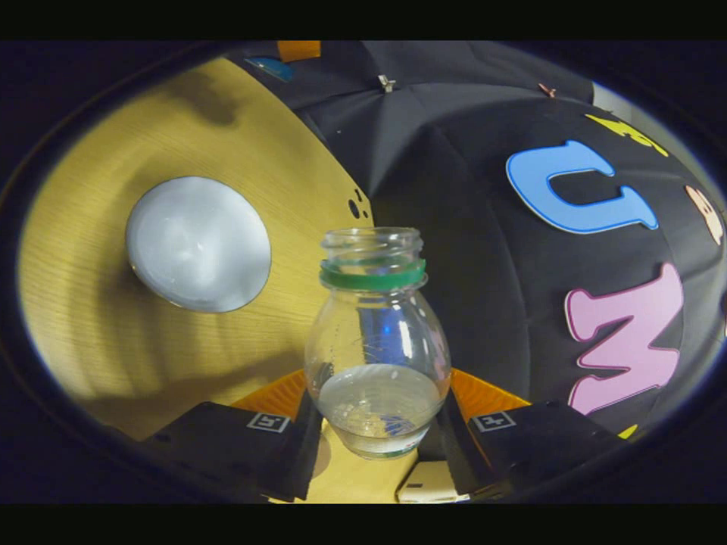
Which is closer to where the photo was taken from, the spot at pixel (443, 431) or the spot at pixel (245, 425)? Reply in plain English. The spot at pixel (245, 425) is closest.
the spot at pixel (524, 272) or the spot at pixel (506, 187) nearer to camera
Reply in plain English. Closer: the spot at pixel (524, 272)
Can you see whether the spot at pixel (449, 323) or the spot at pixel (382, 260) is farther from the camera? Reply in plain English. The spot at pixel (449, 323), I'd say.
